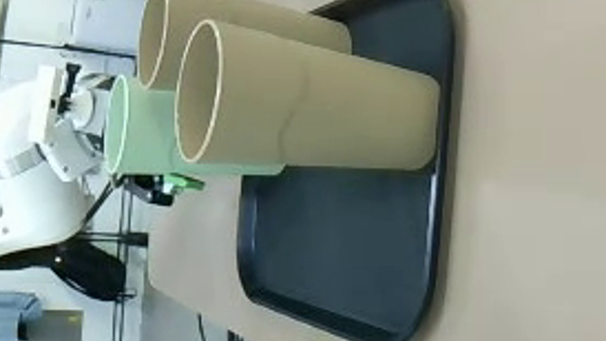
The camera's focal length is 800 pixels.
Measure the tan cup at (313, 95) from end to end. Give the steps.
Physical size ≈ 16.8 cm
Edge pixels: (177, 91), (438, 100)
Size in the image = √((438 - 177)² + (100 - 91)²) = 261 px
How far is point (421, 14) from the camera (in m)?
0.54
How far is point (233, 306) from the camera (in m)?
0.84
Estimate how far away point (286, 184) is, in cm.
73.6
